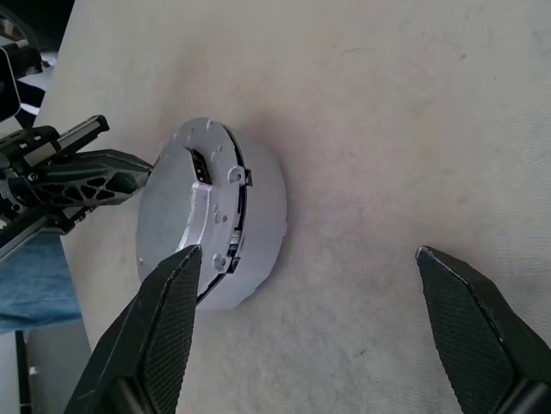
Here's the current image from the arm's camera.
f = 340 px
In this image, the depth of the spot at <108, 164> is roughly 17.9 cm.
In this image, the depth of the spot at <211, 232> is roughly 12.5 cm.
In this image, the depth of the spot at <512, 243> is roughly 9.0 cm.
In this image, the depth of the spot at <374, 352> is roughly 10.7 cm.
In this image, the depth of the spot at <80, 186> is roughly 18.6 cm.
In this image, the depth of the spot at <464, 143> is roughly 10.2 cm.
